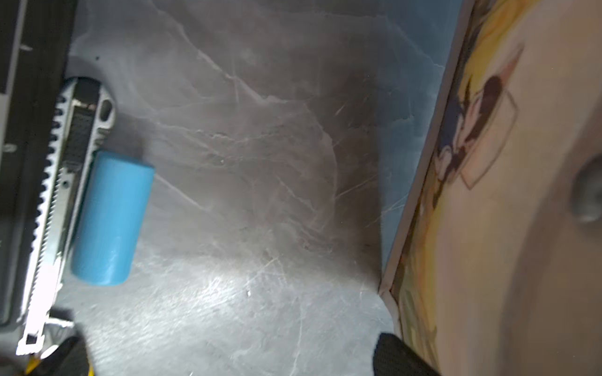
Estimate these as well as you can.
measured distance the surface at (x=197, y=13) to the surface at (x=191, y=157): 0.078 metres
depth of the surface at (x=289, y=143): 0.225 metres
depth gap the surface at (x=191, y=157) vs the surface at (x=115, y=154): 0.042 metres
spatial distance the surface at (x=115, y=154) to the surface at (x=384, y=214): 0.237 metres
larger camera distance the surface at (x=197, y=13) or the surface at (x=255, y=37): the surface at (x=255, y=37)
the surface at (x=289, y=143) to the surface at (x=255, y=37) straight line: 0.070 metres
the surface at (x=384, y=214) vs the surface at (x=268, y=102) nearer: the surface at (x=268, y=102)
